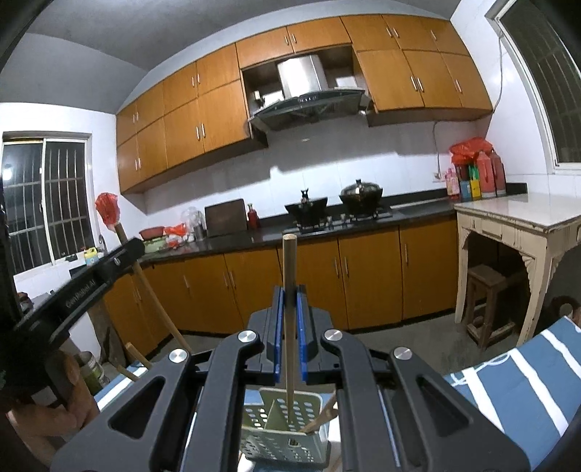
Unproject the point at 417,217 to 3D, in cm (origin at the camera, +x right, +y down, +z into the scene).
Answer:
(76.2, -11.1, 118.7)

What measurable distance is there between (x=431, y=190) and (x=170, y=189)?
2.591 m

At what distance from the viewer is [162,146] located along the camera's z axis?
1697 millimetres

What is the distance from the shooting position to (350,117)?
5.510 ft

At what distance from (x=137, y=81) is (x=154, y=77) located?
0.260 metres

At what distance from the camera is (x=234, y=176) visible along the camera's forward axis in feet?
6.550

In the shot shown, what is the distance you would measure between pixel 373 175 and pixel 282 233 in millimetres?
908

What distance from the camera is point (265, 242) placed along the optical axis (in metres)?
1.422

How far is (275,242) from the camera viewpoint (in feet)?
4.634

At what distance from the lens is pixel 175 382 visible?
0.050 m

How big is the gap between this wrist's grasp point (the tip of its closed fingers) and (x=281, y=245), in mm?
1278

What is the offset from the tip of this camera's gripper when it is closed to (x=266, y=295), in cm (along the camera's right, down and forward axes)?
(-16.2, 37.4, 136.8)

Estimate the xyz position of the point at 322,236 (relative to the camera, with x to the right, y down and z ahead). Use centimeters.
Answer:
(19.4, 0.2, 133.4)

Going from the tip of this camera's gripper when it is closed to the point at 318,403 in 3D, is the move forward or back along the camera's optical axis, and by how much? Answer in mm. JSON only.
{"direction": "forward", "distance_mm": 77}

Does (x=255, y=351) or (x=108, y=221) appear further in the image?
(x=108, y=221)

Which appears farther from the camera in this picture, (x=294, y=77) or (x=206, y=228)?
(x=206, y=228)

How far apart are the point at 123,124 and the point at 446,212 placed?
3117mm

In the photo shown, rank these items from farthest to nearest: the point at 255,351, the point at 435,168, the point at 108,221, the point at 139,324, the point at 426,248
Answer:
the point at 108,221 > the point at 435,168 > the point at 139,324 > the point at 426,248 > the point at 255,351

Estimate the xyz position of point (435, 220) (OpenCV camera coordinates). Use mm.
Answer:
(884, -90, 1160)

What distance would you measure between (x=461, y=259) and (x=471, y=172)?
0.877m

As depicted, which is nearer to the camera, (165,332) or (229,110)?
(229,110)

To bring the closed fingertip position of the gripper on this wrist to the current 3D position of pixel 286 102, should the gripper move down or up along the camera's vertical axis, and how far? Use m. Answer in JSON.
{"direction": "up", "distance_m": 0.940}

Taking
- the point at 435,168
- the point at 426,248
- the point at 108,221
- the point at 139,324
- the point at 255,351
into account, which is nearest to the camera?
the point at 255,351

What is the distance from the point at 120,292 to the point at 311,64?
227.8 centimetres

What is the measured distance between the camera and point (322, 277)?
4.560 ft

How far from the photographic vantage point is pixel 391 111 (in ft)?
4.262

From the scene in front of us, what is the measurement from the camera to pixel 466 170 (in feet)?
4.626
